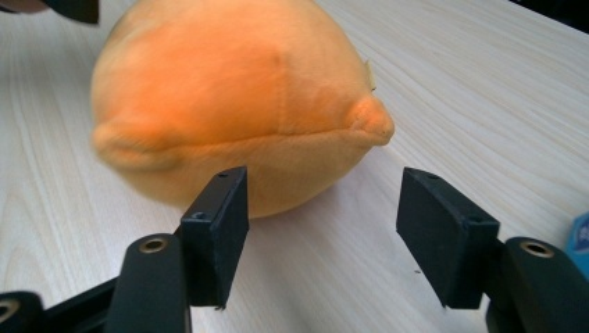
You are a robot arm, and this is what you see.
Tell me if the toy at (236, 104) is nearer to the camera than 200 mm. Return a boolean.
true
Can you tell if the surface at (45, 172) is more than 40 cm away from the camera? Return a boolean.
false
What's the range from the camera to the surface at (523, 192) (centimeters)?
I'd estimate 19.2 cm.
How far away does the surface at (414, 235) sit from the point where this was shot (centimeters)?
Close to 9.1 cm.
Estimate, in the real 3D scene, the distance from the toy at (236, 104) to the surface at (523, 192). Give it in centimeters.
About 19.1 cm.
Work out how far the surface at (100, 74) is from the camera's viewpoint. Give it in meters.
Estimated at 0.127 m.
